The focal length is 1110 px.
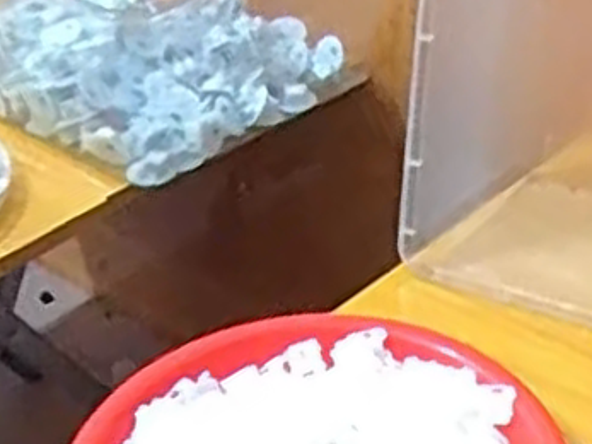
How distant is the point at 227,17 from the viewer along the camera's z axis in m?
0.93

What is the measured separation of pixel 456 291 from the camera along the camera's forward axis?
66.8 centimetres

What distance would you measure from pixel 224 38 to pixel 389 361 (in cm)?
38.7

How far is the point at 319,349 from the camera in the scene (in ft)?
1.97

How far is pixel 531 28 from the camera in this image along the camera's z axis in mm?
753

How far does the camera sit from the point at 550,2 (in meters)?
0.74

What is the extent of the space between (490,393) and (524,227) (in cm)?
19.4

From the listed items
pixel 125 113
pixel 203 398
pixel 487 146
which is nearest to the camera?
pixel 203 398

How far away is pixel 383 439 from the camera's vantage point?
54.5 cm

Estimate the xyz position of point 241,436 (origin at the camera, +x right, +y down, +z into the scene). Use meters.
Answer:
(-0.026, 0.106, 0.558)

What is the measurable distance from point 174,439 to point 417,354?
0.13m

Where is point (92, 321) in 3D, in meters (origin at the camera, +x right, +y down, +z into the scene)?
(-0.255, 0.125, 1.431)

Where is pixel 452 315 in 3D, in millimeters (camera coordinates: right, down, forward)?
(92, 54, 647)

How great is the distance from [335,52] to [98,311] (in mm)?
632

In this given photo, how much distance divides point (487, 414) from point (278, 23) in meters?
0.51

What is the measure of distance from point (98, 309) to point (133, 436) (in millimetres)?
899

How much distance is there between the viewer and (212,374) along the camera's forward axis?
1.956ft

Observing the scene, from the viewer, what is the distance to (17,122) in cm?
86.8

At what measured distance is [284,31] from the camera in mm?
966

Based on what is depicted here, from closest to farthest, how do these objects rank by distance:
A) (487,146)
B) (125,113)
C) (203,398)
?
(203,398)
(487,146)
(125,113)

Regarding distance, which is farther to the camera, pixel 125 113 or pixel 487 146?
pixel 125 113
